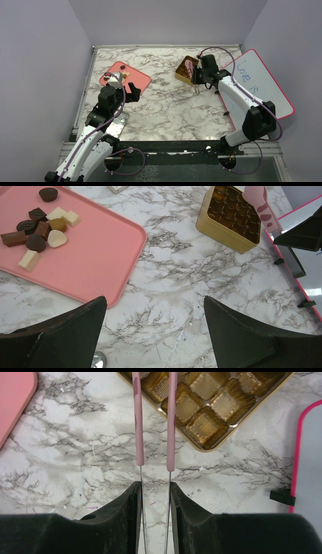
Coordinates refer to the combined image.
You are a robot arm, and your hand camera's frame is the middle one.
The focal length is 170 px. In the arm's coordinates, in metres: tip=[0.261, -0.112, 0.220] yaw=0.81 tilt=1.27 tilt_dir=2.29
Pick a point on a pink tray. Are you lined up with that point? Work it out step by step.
Pink tray: at (94, 250)
Going straight down, the gripper lands at: (126, 325)
Gap right in the picture ~ -0.082 m
Gap up in the picture ~ 0.154 m
Picture right, in the arm's axes = (cos(yaw), sin(yaw)) = (cos(0.81), sin(0.81)) = (0.689, 0.724)
Picture up, in the arm's axes = (-sin(yaw), cos(yaw)) = (-0.724, 0.689)
Move = gap right * picture right + gap up * picture up = -0.082 * (0.689, 0.724) + 0.154 * (-0.724, 0.689) = (-0.168, 0.047) m
Goal = tip + move = (0.261, -0.112) + (-0.168, 0.047) = (0.093, -0.065) m
Distance to move = sqrt((-0.168)**2 + 0.047**2) = 0.174 m
Lined up (within 0.02 m)? 0.174 >= 0.02, so no
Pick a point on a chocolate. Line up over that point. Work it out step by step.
Chocolate: at (38, 226)
Going straight down, the gripper lands at: (126, 325)
Gap right in the picture ~ -0.191 m
Gap up in the picture ~ 0.181 m
Picture right, in the arm's axes = (cos(yaw), sin(yaw)) = (cos(0.81), sin(0.81)) = (0.689, 0.724)
Picture up, in the arm's axes = (-sin(yaw), cos(yaw)) = (-0.724, 0.689)
Move = gap right * picture right + gap up * picture up = -0.191 * (0.689, 0.724) + 0.181 * (-0.724, 0.689) = (-0.263, -0.014) m
Goal = tip + move = (0.261, -0.112) + (-0.263, -0.014) = (-0.002, -0.126) m
Distance to move = sqrt((-0.263)**2 + (-0.014)**2) = 0.263 m
Lined up to begin with (within 0.02 m)? 0.263 >= 0.02, so no
